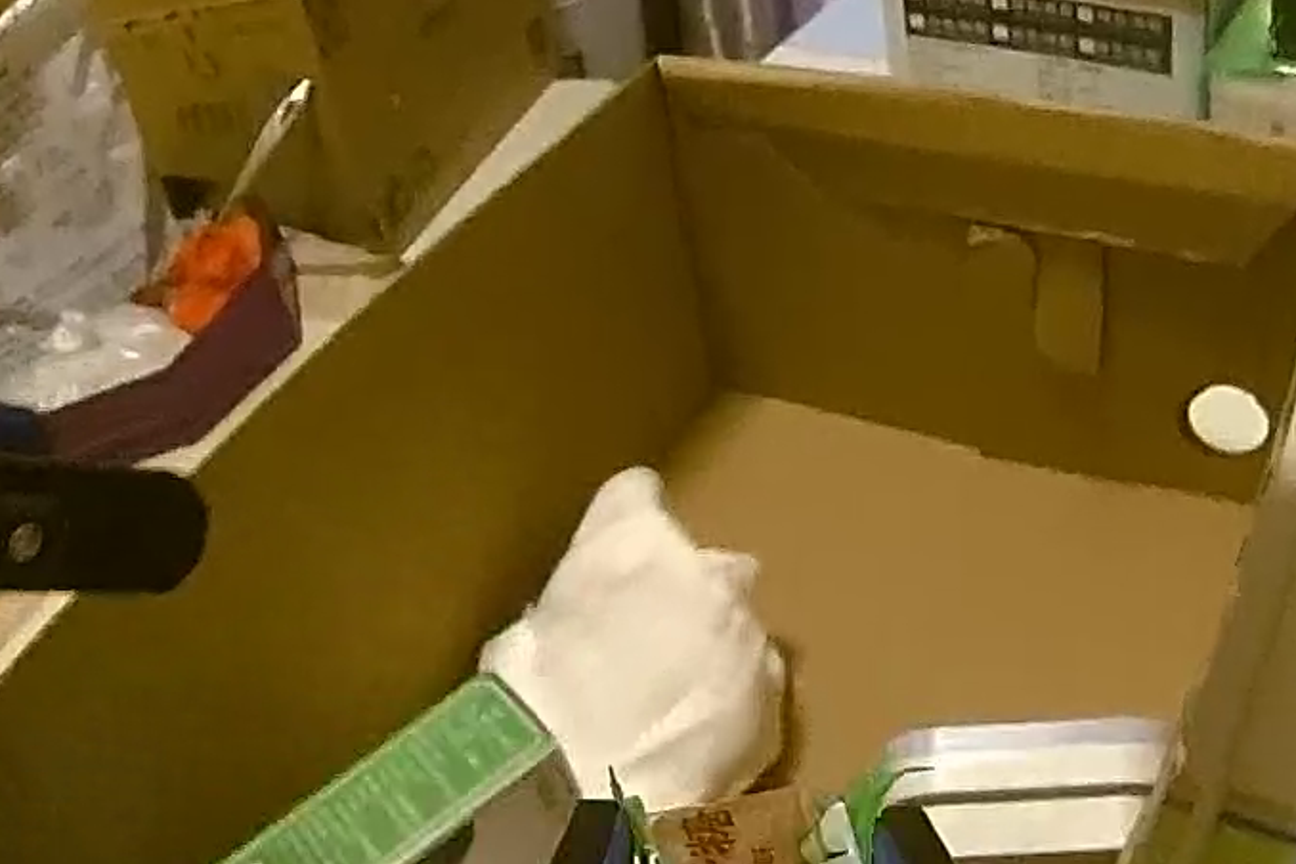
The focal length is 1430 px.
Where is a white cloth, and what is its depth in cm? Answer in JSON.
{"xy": [650, 662], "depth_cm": 36.0}
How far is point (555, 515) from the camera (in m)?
0.428
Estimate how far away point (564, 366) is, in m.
0.417
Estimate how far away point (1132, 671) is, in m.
0.385
